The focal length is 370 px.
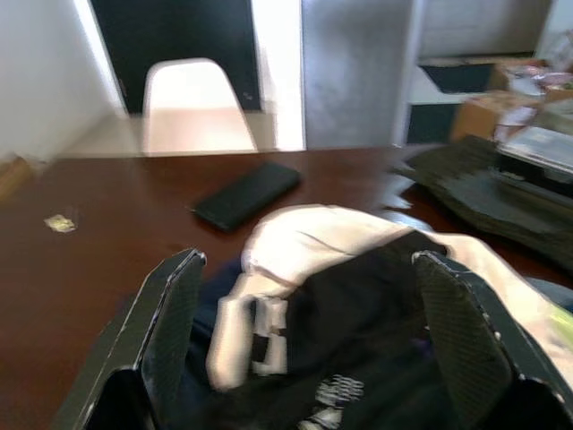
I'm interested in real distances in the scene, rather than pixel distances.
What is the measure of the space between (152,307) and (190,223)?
1.363ft

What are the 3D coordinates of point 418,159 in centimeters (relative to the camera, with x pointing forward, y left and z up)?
(52.5, -18.9, 8.2)

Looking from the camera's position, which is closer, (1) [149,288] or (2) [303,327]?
(1) [149,288]

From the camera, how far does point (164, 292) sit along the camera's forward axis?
80mm

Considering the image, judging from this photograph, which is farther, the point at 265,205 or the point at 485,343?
the point at 265,205

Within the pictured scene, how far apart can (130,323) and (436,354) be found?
0.249 feet

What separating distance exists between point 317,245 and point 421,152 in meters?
0.356

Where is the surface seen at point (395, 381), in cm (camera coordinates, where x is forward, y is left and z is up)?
(18.2, -5.4, -8.3)

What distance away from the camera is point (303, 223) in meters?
0.272

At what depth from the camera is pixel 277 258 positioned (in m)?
0.241

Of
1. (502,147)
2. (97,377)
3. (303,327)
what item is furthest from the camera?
(502,147)

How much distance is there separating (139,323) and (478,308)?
0.071m

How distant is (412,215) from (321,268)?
26.3 cm

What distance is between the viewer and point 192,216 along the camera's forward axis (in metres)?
0.492

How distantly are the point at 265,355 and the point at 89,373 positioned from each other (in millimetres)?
145

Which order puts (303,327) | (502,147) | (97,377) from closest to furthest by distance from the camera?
1. (97,377)
2. (303,327)
3. (502,147)

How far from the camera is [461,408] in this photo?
80 millimetres

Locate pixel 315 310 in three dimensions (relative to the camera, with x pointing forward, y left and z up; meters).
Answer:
(0.217, -0.016, -0.057)

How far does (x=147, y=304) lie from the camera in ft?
0.255

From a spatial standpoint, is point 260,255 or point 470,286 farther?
point 260,255

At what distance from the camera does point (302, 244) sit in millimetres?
254

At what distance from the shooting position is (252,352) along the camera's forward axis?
0.201 m

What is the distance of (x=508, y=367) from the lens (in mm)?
66
